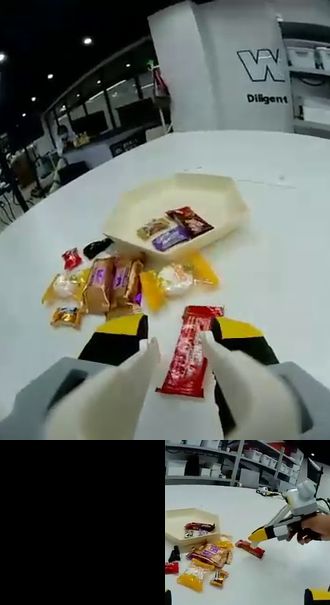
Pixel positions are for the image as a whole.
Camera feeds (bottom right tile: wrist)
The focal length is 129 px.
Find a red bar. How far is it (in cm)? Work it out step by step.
Location: (250, 549)
Edges: (238, 541), (263, 555)
Apparent span = √((263 - 238)² + (555 - 541)²) = 29 px
True span ≈ 8.2 cm
Distance = focal length · true span / apparent span = 129 · 8.2 / 29 = 36.5 cm
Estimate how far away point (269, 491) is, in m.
1.25
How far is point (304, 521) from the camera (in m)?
0.27
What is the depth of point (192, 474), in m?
2.19
